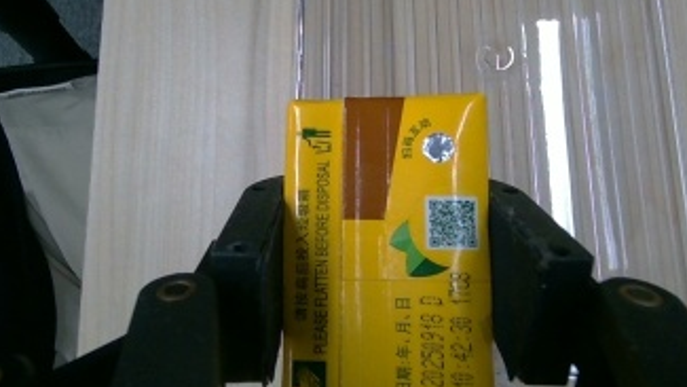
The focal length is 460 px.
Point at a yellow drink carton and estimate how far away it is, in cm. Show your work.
Pixel: (383, 265)
Opposite edges: (286, 262), (489, 262)
Span in the image = 489 - 286 = 203 px
Actual span ≈ 3.2 cm
Distance from the camera = focal length * actual span / span in the image = 460 * 3.2 / 203 = 7.3 cm
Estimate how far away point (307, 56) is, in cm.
21.8
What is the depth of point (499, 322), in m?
0.071
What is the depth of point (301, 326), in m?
0.072
